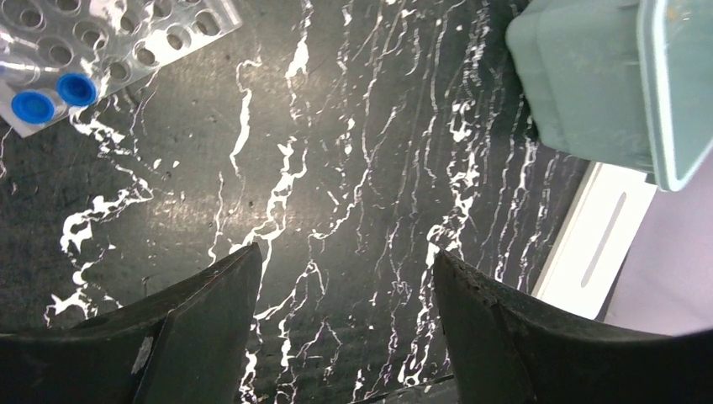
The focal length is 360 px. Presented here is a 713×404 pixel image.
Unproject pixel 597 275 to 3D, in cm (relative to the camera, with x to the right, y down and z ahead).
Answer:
(42.3, 11.9, 61.4)

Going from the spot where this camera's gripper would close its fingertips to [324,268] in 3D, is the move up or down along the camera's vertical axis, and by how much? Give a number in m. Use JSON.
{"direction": "down", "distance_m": 0.042}

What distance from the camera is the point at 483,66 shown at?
0.374 meters

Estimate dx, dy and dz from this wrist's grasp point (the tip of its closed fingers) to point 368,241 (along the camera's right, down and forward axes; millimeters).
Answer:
(21, 17, 211)

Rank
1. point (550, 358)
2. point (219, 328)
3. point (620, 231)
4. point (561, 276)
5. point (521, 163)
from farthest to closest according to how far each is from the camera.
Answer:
1. point (620, 231)
2. point (561, 276)
3. point (521, 163)
4. point (219, 328)
5. point (550, 358)

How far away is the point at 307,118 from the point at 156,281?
16.9 cm

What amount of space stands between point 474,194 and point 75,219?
1.226 ft

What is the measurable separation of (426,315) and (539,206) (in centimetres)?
22.1

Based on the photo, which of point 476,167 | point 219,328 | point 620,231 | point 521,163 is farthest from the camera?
point 620,231

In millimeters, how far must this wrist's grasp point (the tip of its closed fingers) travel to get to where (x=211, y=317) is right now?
65

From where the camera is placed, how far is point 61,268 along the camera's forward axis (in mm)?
236

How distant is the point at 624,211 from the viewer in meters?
0.598

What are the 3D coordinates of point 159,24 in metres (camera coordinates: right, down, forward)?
(-0.120, -0.114, 0.226)

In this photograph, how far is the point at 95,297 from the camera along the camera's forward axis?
250mm

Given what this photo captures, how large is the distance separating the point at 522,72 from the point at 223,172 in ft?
1.071

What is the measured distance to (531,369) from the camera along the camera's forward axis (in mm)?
67

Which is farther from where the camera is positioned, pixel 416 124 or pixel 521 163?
pixel 521 163

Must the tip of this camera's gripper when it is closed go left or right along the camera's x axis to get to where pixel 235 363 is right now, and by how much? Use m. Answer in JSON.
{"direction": "left", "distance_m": 0.035}

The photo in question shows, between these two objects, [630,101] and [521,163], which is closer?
[630,101]

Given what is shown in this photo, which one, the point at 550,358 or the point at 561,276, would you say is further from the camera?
the point at 561,276

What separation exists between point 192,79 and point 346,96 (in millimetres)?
121

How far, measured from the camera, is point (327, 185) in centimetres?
32.0

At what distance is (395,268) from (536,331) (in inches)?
12.90

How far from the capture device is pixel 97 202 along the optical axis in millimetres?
236

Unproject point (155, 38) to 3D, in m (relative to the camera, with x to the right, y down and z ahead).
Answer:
(-0.123, -0.106, 0.228)

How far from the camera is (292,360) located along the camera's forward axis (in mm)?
353

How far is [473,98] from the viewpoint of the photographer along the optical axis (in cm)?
38.0
